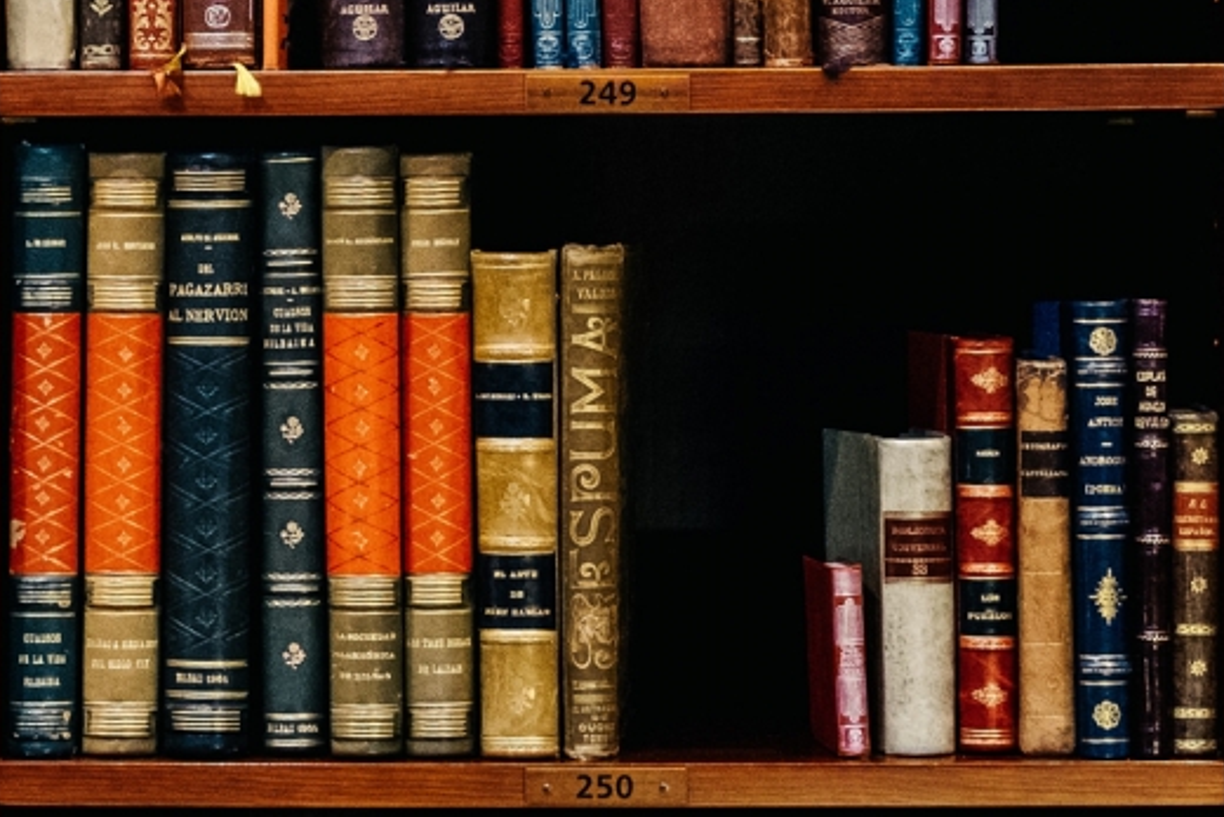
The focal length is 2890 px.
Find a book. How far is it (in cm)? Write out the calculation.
Position in the image: (591, 493)
Edge pixels: (591, 248), (591, 756)
Apparent size = 756 - 248 = 508 px
True size: about 22.4 cm
Distance from the camera = focal length * true size / apparent size = 2890 * 22.4 / 508 = 127.4 cm
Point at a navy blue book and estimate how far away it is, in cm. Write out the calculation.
Position in the image: (208, 457)
Edge pixels: (203, 754), (208, 151)
Apparent size = sqrt((208 - 203)^2 + (754 - 151)^2) = 603 px
True size: about 26.6 cm
Distance from the camera = focal length * true size / apparent size = 2890 * 26.6 / 603 = 127.5 cm
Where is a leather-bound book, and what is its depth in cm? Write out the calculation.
Position in the image: (45, 453)
Edge pixels: (41, 754), (50, 147)
Apparent size = sqrt((50 - 41)^2 + (754 - 147)^2) = 607 px
True size: about 26.8 cm
Distance from the camera = focal length * true size / apparent size = 2890 * 26.8 / 607 = 127.6 cm
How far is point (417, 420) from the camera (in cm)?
127.6
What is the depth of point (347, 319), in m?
1.278
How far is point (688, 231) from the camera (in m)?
1.510
